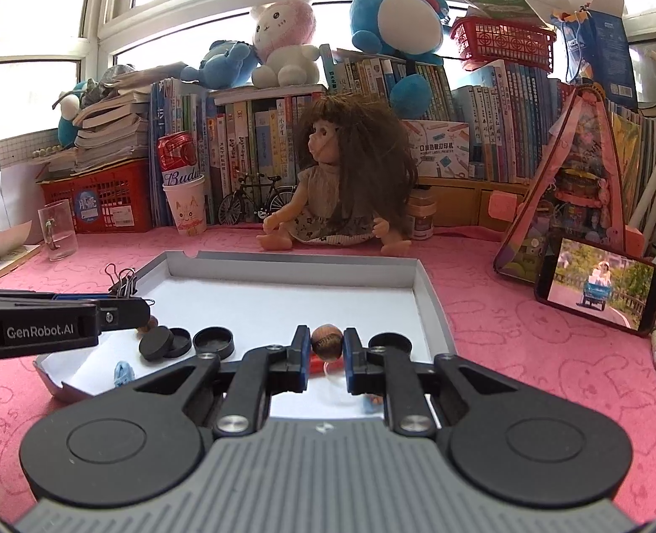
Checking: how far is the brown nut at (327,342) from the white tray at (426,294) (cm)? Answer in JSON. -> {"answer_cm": 17.0}
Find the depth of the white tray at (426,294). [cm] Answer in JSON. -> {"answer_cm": 27.7}
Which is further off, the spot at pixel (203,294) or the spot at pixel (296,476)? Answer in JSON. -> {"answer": "spot at pixel (203,294)"}
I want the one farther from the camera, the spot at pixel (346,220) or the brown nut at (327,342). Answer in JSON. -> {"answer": "spot at pixel (346,220)"}
